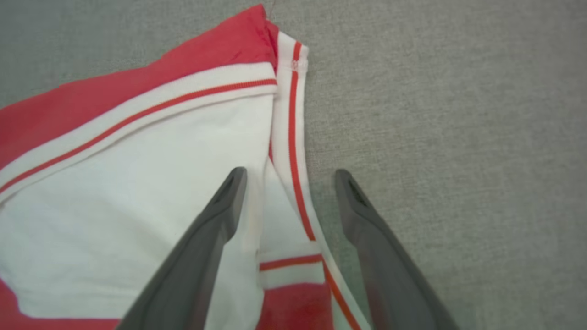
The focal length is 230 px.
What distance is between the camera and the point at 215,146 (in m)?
0.114

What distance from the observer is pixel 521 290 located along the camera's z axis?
0.321 ft

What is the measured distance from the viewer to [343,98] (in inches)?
4.69

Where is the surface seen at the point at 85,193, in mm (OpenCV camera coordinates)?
(-110, 17, 115)

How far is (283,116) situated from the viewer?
0.116 meters

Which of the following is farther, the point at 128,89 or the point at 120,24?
the point at 120,24

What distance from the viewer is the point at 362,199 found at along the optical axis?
3.36 inches

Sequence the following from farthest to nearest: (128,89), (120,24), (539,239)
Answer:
(120,24) > (128,89) > (539,239)

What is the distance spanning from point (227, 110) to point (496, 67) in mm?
145

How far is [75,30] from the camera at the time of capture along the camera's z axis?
0.501ft

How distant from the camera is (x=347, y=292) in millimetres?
103

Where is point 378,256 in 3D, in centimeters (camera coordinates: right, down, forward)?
(2.6, 2.8, 6.7)

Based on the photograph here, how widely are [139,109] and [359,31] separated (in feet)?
0.424

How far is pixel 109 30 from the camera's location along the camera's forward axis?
14.8 centimetres

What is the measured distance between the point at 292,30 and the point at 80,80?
13.3 centimetres

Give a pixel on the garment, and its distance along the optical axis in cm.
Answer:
(114, 196), 11.4 cm

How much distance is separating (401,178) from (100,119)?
164mm

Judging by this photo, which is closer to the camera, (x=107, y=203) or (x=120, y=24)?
(x=107, y=203)
